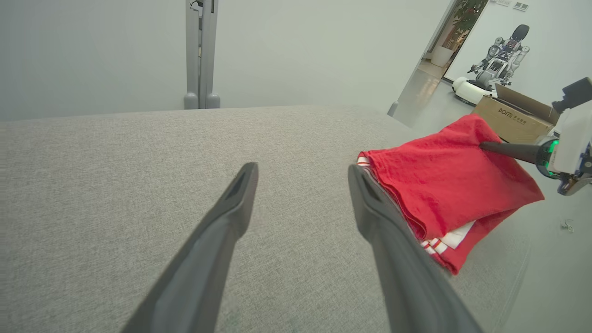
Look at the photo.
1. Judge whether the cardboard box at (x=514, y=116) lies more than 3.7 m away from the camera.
no
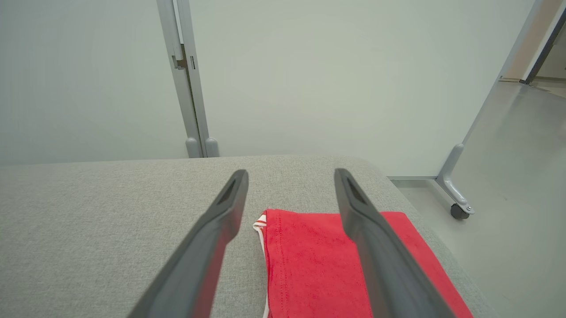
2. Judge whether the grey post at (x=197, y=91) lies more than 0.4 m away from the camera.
yes
